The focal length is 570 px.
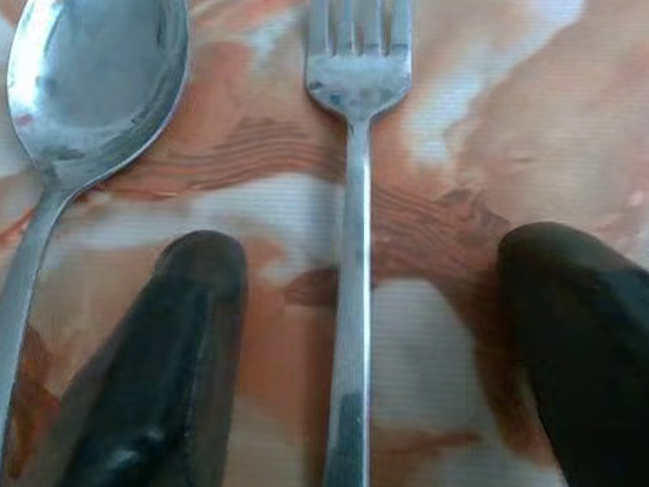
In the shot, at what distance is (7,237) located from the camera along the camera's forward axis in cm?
11.0

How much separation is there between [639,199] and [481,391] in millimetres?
50

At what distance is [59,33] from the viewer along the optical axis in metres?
0.112

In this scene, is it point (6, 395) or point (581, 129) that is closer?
point (6, 395)

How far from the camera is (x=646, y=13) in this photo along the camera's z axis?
13.2 centimetres

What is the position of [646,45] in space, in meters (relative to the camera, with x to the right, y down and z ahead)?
(0.070, -0.043, 0.128)

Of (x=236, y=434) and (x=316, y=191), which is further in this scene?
(x=316, y=191)

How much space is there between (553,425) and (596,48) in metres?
0.085

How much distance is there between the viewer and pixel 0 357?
0.305 ft

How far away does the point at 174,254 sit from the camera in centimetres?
9.3

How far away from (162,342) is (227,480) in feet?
0.113

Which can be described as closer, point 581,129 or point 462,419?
point 462,419

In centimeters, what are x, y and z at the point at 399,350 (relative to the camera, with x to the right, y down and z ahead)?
(1.3, 1.8, 9.8)

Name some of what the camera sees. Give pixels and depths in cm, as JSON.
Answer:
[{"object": "steel fork", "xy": [356, 178], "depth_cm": 11.0}, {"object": "steel spoon", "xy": [88, 50], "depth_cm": 11.3}]

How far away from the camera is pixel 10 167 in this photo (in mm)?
117

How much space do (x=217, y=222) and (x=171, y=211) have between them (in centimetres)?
1.0

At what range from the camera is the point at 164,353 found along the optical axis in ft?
0.214

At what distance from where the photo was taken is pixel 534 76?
12.4 cm
